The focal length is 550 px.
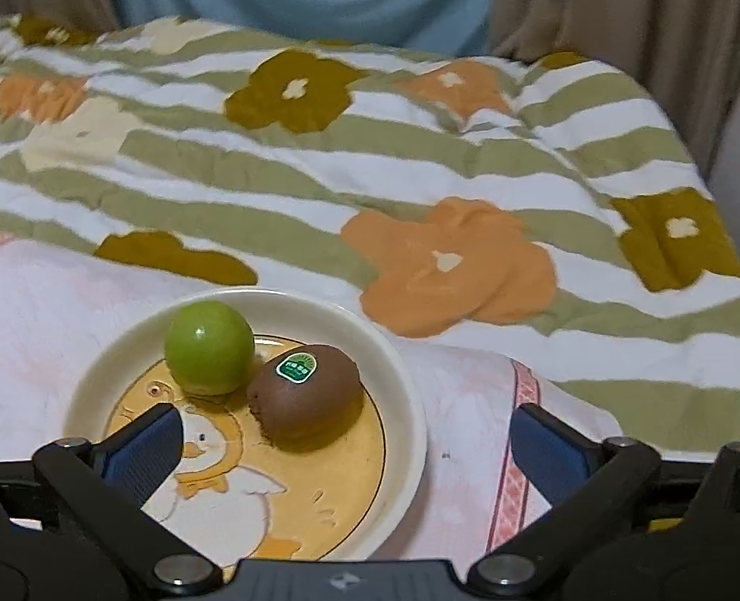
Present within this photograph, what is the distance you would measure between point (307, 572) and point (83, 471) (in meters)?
0.044

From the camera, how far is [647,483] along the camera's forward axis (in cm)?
7.9

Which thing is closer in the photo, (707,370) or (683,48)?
(707,370)

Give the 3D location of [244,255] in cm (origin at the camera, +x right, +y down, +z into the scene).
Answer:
(-15.9, -5.6, 68.4)

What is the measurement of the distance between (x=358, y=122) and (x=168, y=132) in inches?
12.97

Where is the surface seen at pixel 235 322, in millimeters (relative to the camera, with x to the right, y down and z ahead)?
(-75, 13, 300)

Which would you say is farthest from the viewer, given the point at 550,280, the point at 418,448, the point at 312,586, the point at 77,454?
the point at 550,280

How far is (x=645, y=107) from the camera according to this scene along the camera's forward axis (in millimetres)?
874

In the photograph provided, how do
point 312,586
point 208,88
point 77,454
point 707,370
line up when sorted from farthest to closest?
point 208,88, point 707,370, point 77,454, point 312,586

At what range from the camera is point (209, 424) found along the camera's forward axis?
0.993 feet

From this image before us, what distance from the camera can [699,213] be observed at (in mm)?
736

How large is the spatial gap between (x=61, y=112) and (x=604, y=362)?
3.425 feet

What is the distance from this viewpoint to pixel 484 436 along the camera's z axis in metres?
0.310

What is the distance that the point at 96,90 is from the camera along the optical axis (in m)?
0.974

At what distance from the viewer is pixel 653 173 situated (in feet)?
2.685

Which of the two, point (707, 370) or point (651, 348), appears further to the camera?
point (651, 348)

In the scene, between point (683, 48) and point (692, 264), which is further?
point (683, 48)

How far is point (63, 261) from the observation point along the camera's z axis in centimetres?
40.8

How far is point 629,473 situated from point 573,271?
621 mm

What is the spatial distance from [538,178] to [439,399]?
530 millimetres

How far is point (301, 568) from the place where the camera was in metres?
0.059

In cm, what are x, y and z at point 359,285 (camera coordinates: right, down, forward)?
(-1.3, -1.8, 65.6)

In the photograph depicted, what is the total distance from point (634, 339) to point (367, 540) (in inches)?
18.36
